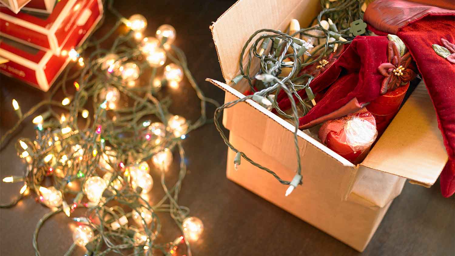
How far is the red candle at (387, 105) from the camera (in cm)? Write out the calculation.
Edges: (409, 83), (376, 129)
Physical size ≈ 11.3 cm
Size in the image = √((409 - 376)² + (129 - 83)²) = 57 px
Focal length ≈ 430 px
Distance from the camera = focal length × physical size / size in the image = 430 × 11.3 / 57 = 85.2 cm
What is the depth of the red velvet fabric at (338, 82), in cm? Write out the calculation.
Edges: (388, 40), (300, 127)
Physical size ≈ 23.9 cm
Size in the image = √((388 - 300)² + (127 - 40)²) = 124 px
Distance from the camera = focal length × physical size / size in the image = 430 × 23.9 / 124 = 82.9 cm
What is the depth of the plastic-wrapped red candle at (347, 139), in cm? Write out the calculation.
Edges: (321, 125), (366, 154)
Physical size ≈ 10.3 cm
Size in the image = √((366 - 321)² + (154 - 125)²) = 54 px
Distance from the camera = focal length × physical size / size in the image = 430 × 10.3 / 54 = 82.0 cm
